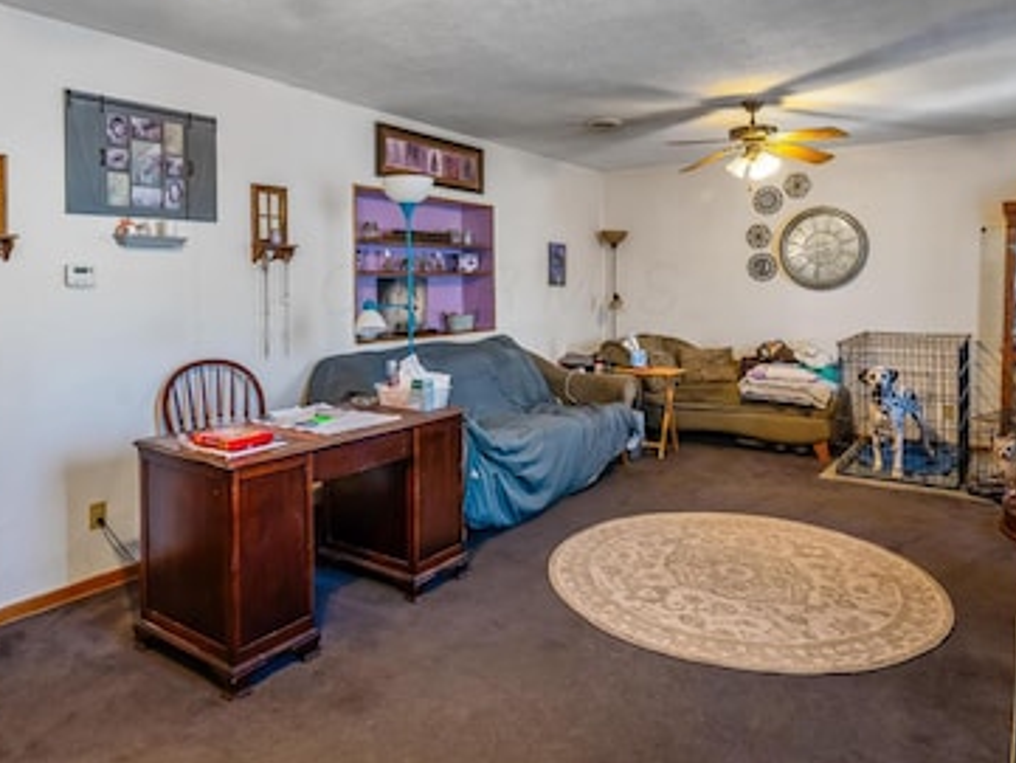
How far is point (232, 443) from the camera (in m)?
2.516
